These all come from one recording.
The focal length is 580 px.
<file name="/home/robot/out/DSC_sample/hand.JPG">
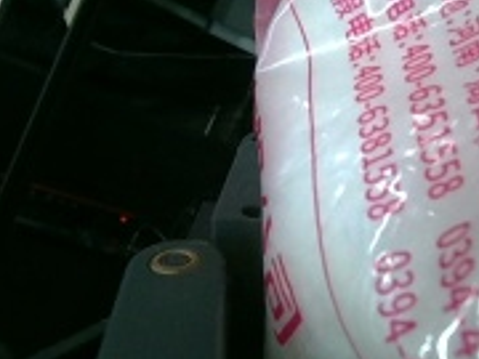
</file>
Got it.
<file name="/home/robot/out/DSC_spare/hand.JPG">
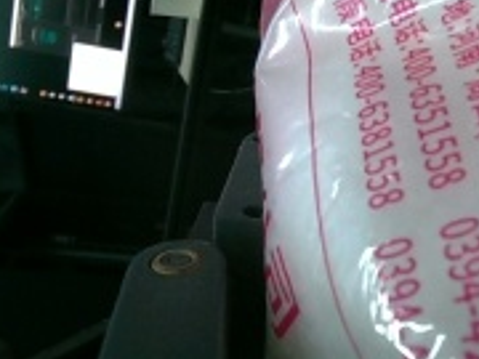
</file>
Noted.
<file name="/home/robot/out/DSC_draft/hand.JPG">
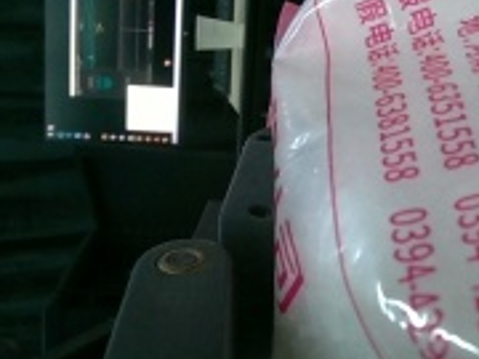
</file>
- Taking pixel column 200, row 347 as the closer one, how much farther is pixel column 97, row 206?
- 2.22 meters.
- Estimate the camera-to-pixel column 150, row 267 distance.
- 0.08 meters.
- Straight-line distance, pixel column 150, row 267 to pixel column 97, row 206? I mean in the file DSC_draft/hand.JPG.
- 2.26 meters.
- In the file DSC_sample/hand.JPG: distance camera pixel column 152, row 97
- 1.90 meters.
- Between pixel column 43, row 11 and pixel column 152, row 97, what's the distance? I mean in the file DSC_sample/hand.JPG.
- 0.39 meters.
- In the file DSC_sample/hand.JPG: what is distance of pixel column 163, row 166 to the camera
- 1.80 meters.
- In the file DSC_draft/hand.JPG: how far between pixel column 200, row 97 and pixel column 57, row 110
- 0.46 meters.
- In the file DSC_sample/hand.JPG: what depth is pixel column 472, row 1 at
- 0.08 meters.
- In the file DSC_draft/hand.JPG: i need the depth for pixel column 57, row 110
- 2.00 meters.
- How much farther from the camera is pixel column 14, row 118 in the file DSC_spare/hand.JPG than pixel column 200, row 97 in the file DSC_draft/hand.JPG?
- 0.38 meters.
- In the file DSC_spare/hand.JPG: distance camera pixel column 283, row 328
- 0.08 meters.
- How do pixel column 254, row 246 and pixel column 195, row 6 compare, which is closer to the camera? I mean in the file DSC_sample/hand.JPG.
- Pixel column 254, row 246.
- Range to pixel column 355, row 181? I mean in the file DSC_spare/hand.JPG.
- 0.08 meters.
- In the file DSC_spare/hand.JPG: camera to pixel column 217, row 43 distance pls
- 1.24 meters.
